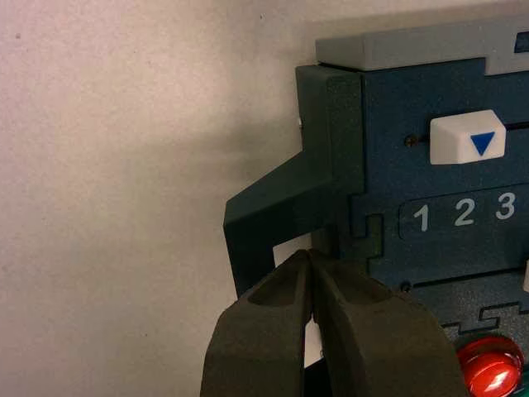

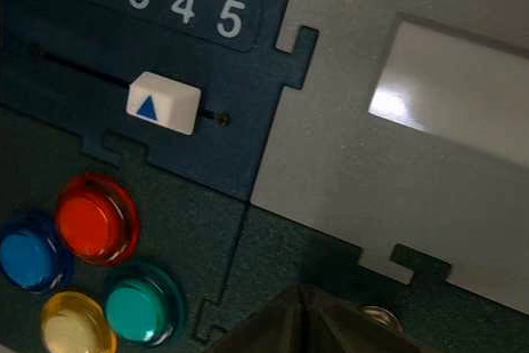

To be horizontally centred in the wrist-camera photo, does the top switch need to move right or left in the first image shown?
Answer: left
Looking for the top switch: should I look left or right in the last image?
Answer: left
